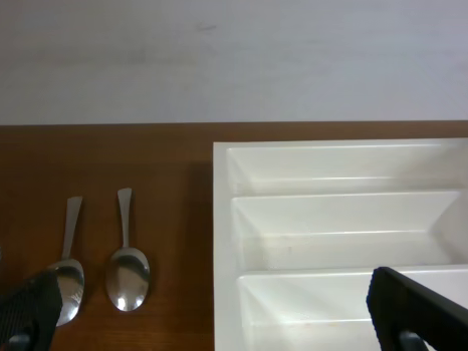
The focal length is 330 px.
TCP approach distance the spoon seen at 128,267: 0.16 metres
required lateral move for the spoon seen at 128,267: left
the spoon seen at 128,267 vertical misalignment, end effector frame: 0.14 metres down
